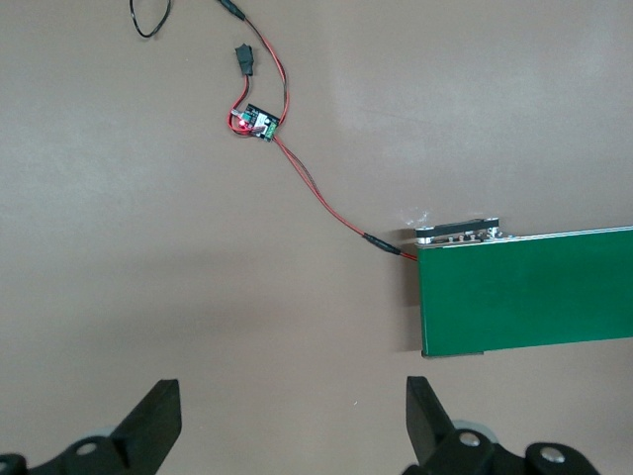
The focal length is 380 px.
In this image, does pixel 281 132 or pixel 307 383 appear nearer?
pixel 281 132

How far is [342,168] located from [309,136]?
2.59 inches

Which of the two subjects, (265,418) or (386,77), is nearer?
(386,77)

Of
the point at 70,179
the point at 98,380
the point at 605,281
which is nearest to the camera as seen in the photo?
the point at 605,281

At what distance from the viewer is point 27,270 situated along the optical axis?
56.8cm

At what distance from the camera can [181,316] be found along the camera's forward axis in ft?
1.905

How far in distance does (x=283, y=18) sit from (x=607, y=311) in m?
0.584

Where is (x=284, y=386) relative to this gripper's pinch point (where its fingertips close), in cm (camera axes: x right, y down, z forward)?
(-4.5, 16.4, 43.5)

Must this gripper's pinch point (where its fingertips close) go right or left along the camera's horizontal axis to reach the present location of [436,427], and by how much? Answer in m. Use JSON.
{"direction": "right", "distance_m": 0.046}

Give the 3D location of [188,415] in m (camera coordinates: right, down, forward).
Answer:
(-0.209, 0.276, 0.606)

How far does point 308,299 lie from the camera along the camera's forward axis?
577 millimetres

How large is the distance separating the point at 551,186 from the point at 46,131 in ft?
2.378

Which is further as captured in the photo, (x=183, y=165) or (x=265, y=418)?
(x=265, y=418)

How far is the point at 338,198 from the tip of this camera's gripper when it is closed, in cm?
41.0

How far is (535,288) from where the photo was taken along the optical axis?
50.1cm

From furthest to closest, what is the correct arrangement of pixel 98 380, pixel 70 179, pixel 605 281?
pixel 98 380, pixel 70 179, pixel 605 281

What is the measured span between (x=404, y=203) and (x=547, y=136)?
22.3 centimetres

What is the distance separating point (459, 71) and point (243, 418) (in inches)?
23.97

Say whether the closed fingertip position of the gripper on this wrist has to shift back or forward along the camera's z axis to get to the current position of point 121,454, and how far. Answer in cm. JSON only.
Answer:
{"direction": "back", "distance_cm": 5.5}

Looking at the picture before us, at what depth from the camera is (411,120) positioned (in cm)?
53.6

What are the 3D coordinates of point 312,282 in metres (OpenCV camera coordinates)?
(-0.011, 0.061, 0.573)

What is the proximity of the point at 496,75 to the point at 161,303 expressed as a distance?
58.3 centimetres

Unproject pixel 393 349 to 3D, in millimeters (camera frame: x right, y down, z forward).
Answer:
(113, 166, 590)

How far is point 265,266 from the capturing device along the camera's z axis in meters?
0.569

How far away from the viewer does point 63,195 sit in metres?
0.551

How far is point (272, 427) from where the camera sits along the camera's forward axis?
2.002 feet

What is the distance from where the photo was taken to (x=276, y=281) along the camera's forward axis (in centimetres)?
57.2
